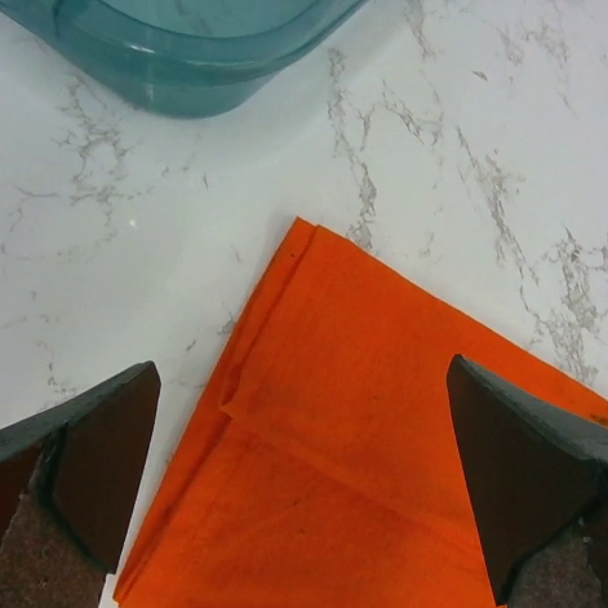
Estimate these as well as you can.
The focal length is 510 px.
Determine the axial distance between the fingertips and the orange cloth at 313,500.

0.006 meters

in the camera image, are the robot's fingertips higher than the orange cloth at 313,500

yes

